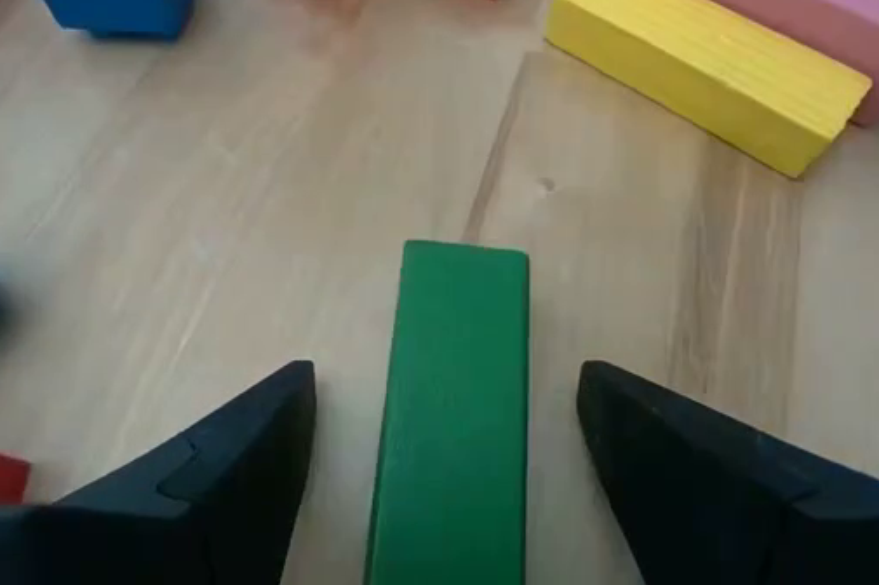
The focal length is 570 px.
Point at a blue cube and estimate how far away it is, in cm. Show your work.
Position in the image: (101, 4)
Edge pixels: (49, 7), (192, 7)
Apparent size = 192 − 49 = 143 px
Real size ≈ 3.5 cm
Distance from the camera = focal length × real size ÷ apparent size = 570 × 3.5 ÷ 143 = 14.0 cm
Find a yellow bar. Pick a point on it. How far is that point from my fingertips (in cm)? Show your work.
Where the fingertips would meet: pixel (443, 393), depth ≈ 11.0 cm
Yellow bar: pixel (759, 89), depth ≈ 12.6 cm
Ahead = object depth − fingertip depth = 12.6 − 11.0 = 1.6 cm
Right of the fingertips ≈ 7.3 cm
Down from the fingertips ≈ -6.5 cm
Distance = √(ahead² + right² + down²) = √(1.6² + 7.3² + (-6.5)²) = 9.9 cm
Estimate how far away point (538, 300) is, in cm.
11.9
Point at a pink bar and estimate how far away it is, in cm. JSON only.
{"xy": [852, 16], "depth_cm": 12.4}
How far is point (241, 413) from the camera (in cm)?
8.1
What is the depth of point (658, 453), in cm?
7.8
